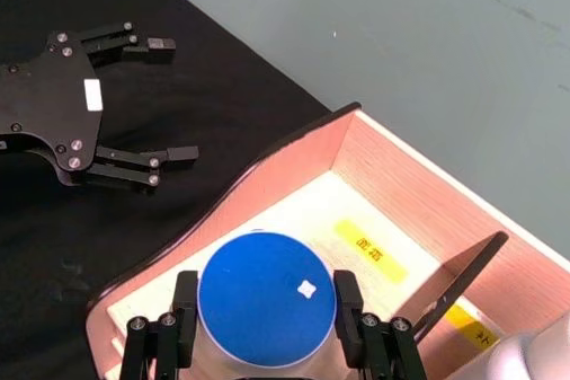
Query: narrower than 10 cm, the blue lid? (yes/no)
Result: Yes.
